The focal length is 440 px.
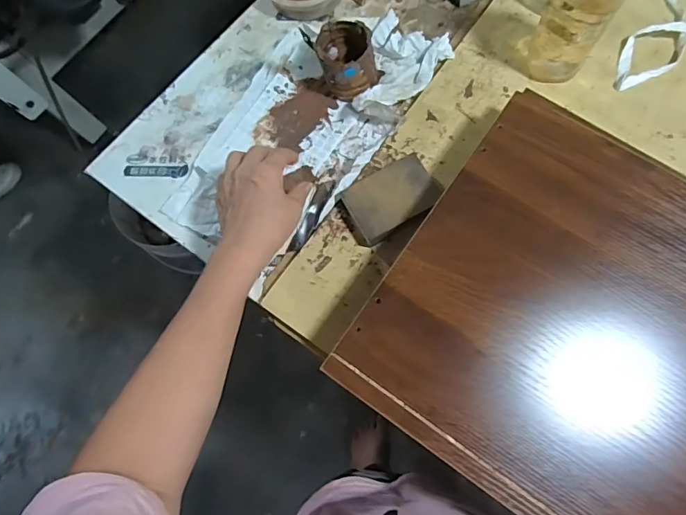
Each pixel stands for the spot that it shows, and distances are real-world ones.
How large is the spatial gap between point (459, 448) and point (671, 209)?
0.306m

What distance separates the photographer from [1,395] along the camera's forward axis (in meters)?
1.411

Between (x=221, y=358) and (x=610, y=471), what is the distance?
0.345m

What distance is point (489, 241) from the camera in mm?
417

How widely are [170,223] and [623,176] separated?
0.514 meters

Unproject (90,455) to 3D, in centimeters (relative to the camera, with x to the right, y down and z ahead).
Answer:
(-17.6, 13.9, 33.6)

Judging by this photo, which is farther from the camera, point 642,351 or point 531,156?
point 531,156

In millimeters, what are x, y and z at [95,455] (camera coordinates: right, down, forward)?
(-173, 139, 336)

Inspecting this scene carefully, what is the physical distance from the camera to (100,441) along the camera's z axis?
34.4 centimetres

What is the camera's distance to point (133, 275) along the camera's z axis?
1555 millimetres

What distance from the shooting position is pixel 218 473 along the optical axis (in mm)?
1224

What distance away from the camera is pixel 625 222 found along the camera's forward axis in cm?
40.7

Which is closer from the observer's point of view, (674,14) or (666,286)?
(666,286)

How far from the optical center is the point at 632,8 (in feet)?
1.817

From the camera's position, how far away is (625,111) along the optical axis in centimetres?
52.1

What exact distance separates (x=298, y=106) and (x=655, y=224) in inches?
17.24

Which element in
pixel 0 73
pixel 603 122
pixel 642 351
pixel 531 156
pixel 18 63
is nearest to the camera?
pixel 642 351

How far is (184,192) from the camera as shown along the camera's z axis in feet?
1.867

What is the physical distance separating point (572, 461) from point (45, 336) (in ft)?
5.093

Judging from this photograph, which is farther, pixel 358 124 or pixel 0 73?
pixel 0 73

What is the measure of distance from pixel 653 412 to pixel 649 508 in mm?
76

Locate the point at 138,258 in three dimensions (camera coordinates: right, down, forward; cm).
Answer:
(-67.8, 0.1, 156.4)

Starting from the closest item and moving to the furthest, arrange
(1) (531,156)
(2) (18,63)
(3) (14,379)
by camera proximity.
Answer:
(1) (531,156) < (2) (18,63) < (3) (14,379)
